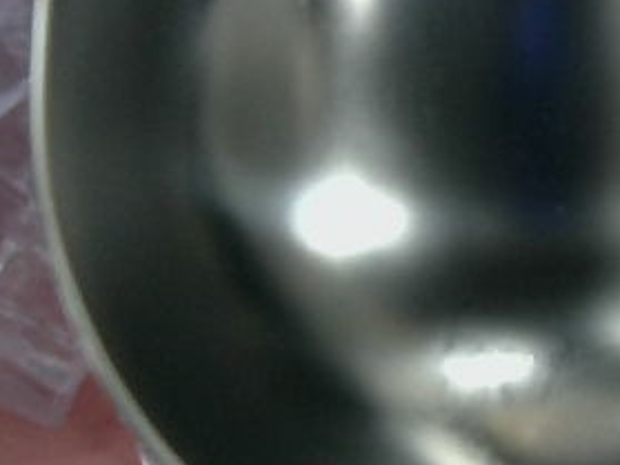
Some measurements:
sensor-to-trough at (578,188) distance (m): 0.122
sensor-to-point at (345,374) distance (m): 0.122
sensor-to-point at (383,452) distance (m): 0.118
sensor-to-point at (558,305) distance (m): 0.120
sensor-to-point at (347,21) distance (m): 0.128
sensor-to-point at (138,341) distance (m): 0.123
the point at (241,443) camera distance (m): 0.118
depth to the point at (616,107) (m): 0.121
